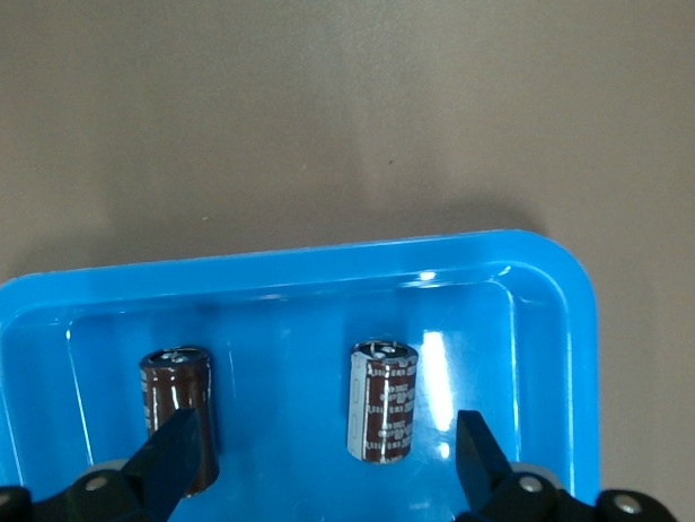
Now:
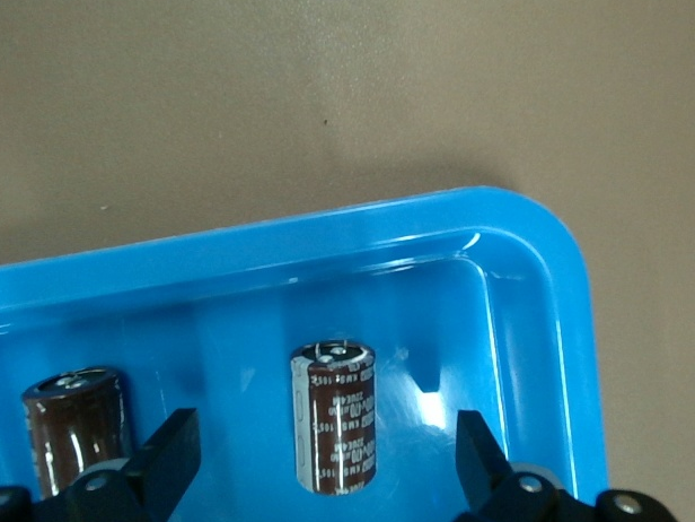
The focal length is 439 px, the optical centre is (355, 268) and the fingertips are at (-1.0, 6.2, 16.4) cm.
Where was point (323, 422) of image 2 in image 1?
[375, 405]
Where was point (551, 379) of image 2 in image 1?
[559, 386]
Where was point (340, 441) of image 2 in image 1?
[385, 421]
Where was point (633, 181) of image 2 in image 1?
[643, 228]
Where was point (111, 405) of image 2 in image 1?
[202, 378]
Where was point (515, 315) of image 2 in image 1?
[534, 332]
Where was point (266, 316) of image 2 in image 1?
[331, 316]
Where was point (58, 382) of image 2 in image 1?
[163, 356]
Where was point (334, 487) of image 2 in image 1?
[379, 457]
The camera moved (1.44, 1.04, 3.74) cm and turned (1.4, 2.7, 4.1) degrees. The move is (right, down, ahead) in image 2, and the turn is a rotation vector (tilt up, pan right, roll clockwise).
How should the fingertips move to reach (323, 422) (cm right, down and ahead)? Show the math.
Same point in image 1: (375, 405)
Lens distortion: small
Without the rotation = (375, 405) rotated by (-1.4, -2.7, -4.1) degrees = (365, 416)
Parallax in x = 365 - 323 = 42 px
Pixels from centre = 365 - 355 = 10 px
Depth = (focal length × move right - pixels from centre × move ahead) / parallax = (439 × 1.44 - 10 × 3.74) / 42 = (632.16 - 37.4) / 42 = 594.76 / 42 = 14.2 cm
Right of the camera = (x - centre x) × depth / focal length = (323 - 355) × 14.2 / 439 = -1.0 cm
Down from the camera = (y - centre y) × depth / focal length = (422 - 268) × 14.2 / 439 = 5.0 cm
From the fingertips = (right, down, depth) - fingertips = (-1.0, 5.0, 14.2) - (-1.0, 6.2, 16.4) = (0.0, -1.2, -2.2) cm
Would the fingertips close on that exact spot? maybe
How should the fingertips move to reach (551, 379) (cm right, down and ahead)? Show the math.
Same point in image 1: (559, 386)
Lens distortion: small
Without the rotation = (559, 386) rotated by (-1.4, -2.7, -4.1) degrees = (544, 381)
Parallax in x = 544 - 551 = -7 px, too small to triangulate
Estimated depth ≈ 14.7 cm
Right of the camera = (x - centre x) × depth / focal length = (551 - 355) × 14.7 / 439 = 6.6 cm
Down from the camera = (y - centre y) × depth / focal length = (379 - 268) × 14.7 / 439 = 3.7 cm
From the fingertips = (right, down, depth) - fingertips = (6.6, 3.7, 14.7) - (-1.0, 6.2, 16.4) = (7.6, -2.5, -1.7) cm
Would the fingertips close on that exact spot? no
